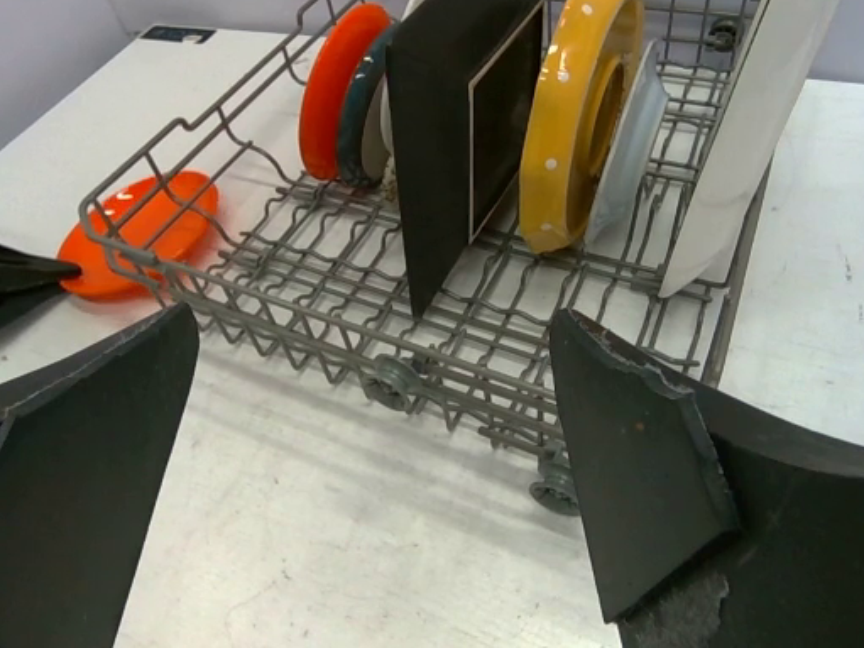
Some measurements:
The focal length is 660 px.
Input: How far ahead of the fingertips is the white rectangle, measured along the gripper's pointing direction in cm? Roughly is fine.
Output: 19 cm
